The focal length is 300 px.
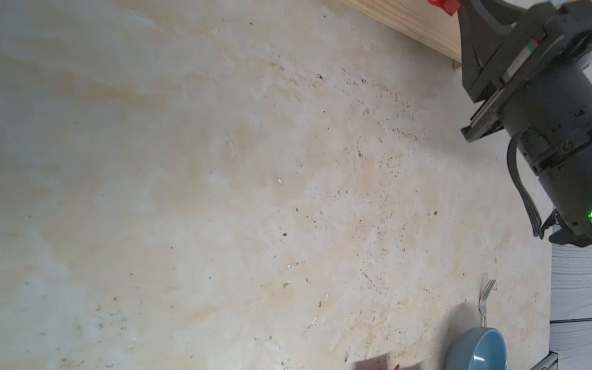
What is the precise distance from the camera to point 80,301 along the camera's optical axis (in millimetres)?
178

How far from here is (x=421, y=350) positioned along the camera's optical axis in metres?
0.321

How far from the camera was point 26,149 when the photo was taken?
0.176 m

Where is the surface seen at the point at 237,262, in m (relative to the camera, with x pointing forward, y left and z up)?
(0.222, 0.040, -0.053)

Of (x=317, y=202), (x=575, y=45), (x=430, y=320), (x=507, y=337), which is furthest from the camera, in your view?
(x=507, y=337)

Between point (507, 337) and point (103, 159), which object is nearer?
point (103, 159)

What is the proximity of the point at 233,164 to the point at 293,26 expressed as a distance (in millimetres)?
118

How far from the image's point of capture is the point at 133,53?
0.670 ft

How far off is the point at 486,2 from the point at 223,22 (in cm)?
19.2

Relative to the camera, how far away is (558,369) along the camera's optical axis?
562 millimetres

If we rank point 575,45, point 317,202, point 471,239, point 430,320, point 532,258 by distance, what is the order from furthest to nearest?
1. point 532,258
2. point 471,239
3. point 430,320
4. point 317,202
5. point 575,45

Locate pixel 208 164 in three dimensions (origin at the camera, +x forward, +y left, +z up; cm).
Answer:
(21.9, 5.6, 1.1)

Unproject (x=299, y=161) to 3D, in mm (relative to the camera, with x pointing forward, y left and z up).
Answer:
(257, -5, 16)

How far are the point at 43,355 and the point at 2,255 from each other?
50 mm

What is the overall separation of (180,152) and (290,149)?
8.0cm

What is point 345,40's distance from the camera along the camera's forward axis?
0.291 m

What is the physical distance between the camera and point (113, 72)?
0.198m

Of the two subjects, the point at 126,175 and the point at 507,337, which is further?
the point at 507,337

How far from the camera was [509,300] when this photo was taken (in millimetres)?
450

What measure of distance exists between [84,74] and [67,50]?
1.2 cm

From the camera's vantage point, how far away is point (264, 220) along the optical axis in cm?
23.7

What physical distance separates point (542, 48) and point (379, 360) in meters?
0.278

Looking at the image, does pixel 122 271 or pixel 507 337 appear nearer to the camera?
pixel 122 271
